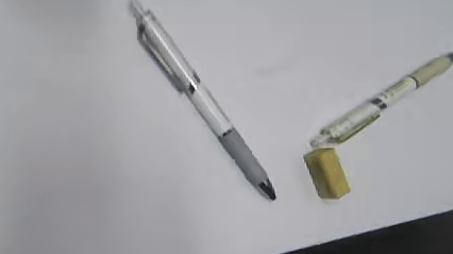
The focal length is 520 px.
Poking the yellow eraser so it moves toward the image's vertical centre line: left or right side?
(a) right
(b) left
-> a
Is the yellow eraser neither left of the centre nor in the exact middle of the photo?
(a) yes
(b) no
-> a
